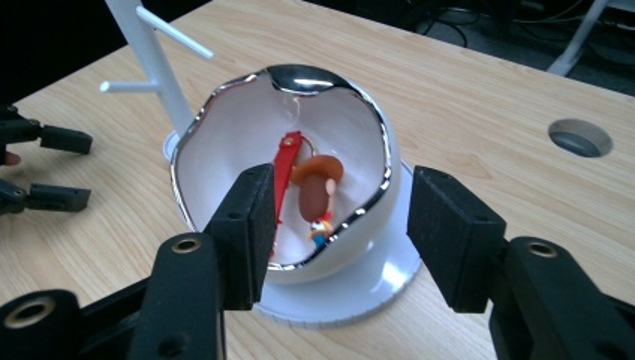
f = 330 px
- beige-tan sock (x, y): no beige-tan sock in this image
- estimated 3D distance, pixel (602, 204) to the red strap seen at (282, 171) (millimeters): 246
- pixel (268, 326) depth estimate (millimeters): 215
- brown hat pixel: (319, 165)
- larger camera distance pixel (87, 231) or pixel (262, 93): pixel (87, 231)
